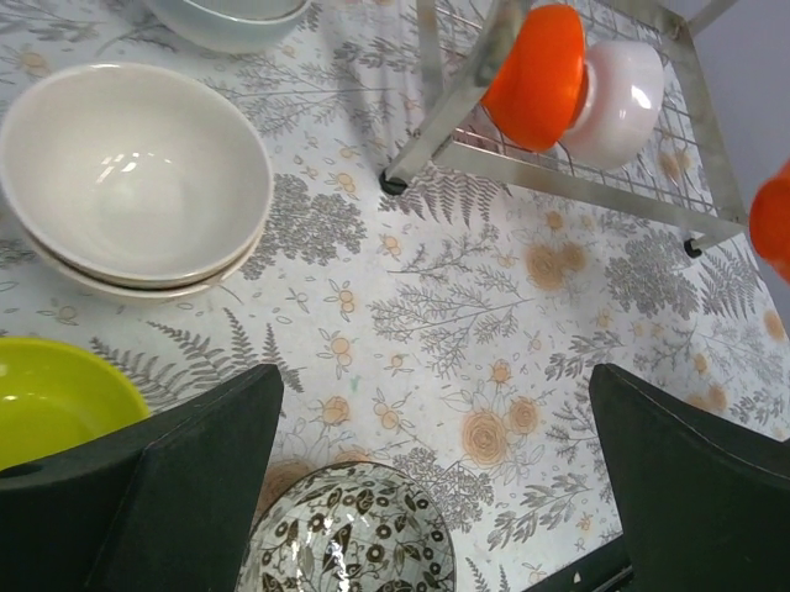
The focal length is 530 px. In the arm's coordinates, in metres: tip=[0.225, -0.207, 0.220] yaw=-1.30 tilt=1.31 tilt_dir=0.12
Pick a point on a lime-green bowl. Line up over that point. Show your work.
Lime-green bowl: at (24, 395)
Going straight down, the gripper lands at: (265, 450)
Gap right in the picture ~ -0.120 m
Gap up in the picture ~ 0.015 m
Picture right, in the arm's axes = (cos(yaw), sin(yaw)) = (cos(-1.30), sin(-1.30)) = (0.267, -0.964)
Picture up, in the arm's axes = (-sin(yaw), cos(yaw)) = (0.964, 0.267)
Move = gap right * picture right + gap up * picture up = -0.120 * (0.267, -0.964) + 0.015 * (0.964, 0.267) = (-0.018, 0.120) m
Goal = tip + move = (0.225, -0.207) + (-0.018, 0.120) = (0.207, -0.087) m
Distance to move = sqrt((-0.018)**2 + 0.120**2) = 0.121 m
Lined up already (within 0.02 m)? 0.121 >= 0.02, so no
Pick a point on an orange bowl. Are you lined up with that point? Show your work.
Orange bowl: at (533, 98)
Going straight down, the gripper lands at: (265, 450)
Gap right in the picture ~ 0.138 m
Gap up in the picture ~ 0.252 m
Picture right, in the arm's axes = (cos(yaw), sin(yaw)) = (cos(-1.30), sin(-1.30)) = (0.267, -0.964)
Picture up, in the arm's axes = (-sin(yaw), cos(yaw)) = (0.964, 0.267)
Move = gap right * picture right + gap up * picture up = 0.138 * (0.267, -0.964) + 0.252 * (0.964, 0.267) = (0.280, -0.066) m
Goal = tip + move = (0.225, -0.207) + (0.280, -0.066) = (0.505, -0.273) m
Distance to move = sqrt(0.280**2 + (-0.066)**2) = 0.288 m
Lined up (within 0.02 m)? 0.288 >= 0.02, so no
